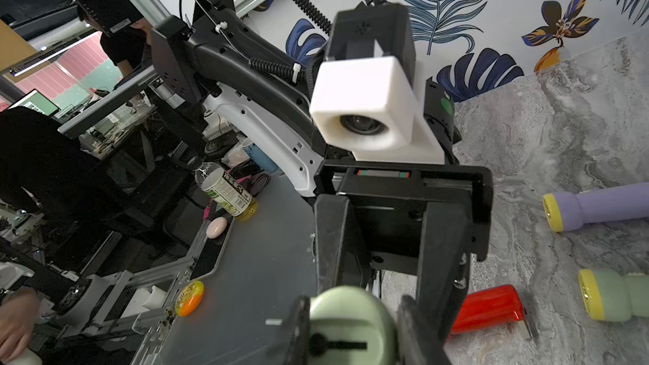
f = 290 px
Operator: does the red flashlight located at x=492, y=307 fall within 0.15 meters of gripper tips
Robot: No.
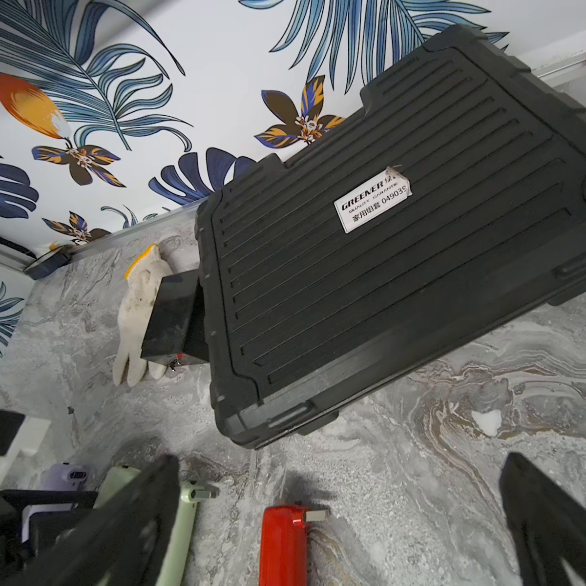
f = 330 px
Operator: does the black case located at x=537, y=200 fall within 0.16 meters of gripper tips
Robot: No.
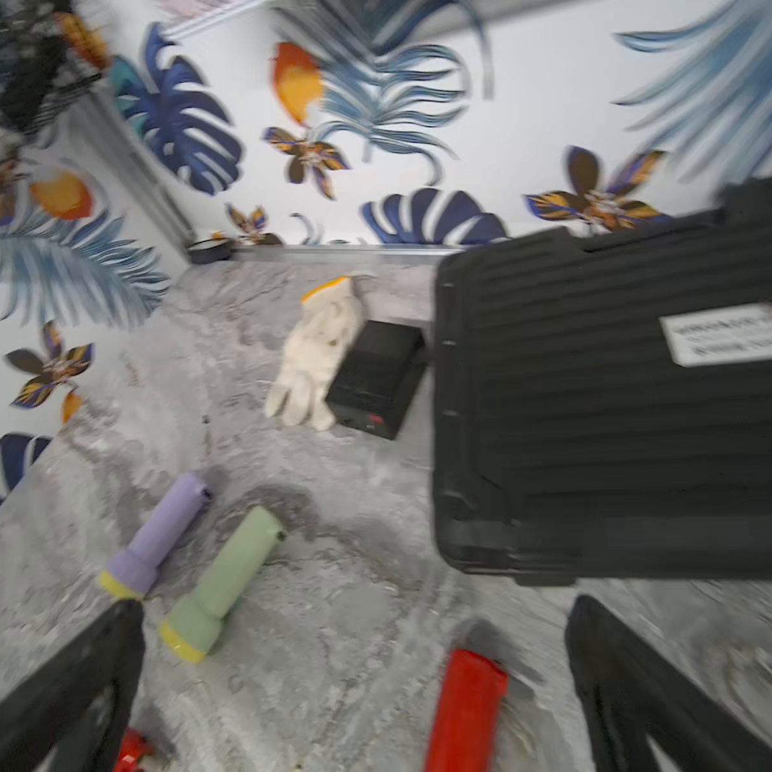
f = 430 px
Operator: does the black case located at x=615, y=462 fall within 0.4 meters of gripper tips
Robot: Yes.
